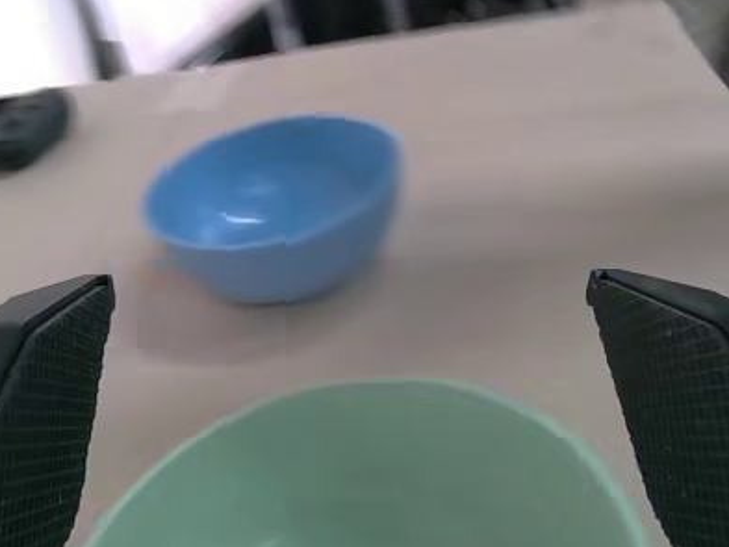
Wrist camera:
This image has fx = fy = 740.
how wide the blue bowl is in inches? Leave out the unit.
4.7

